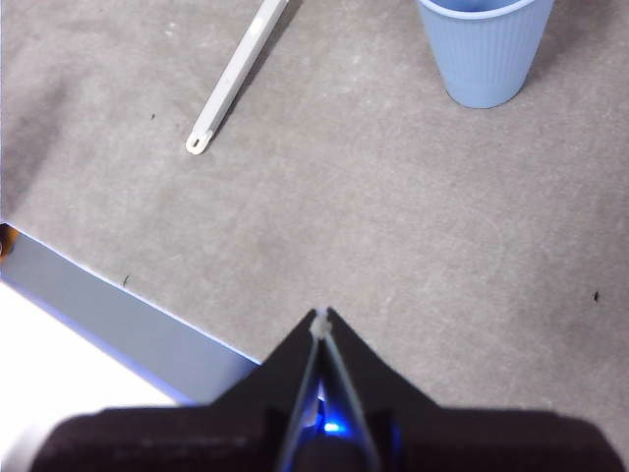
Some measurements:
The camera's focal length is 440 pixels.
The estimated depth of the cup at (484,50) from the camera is 10 in.
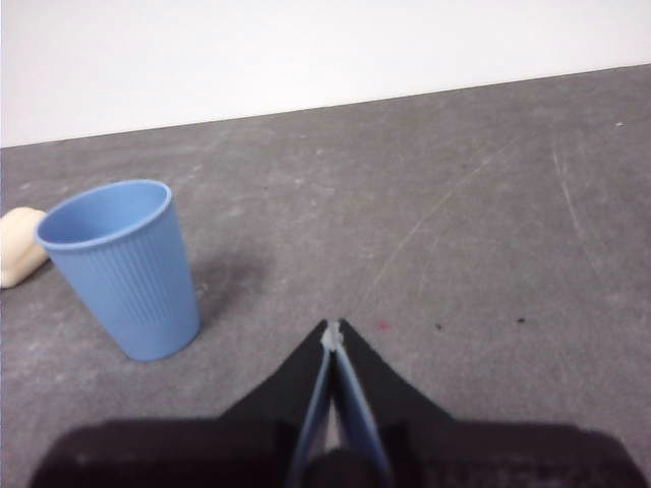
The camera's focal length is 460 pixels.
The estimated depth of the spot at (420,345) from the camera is 12 in.
